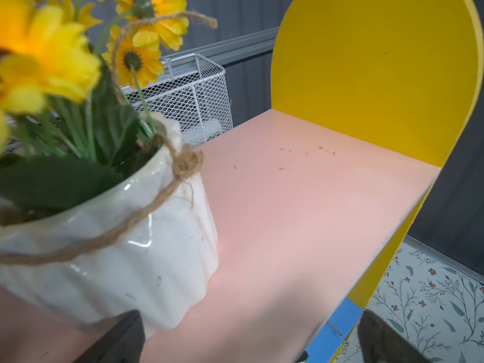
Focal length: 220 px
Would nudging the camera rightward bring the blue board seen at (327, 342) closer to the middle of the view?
yes
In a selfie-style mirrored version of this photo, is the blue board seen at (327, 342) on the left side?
yes
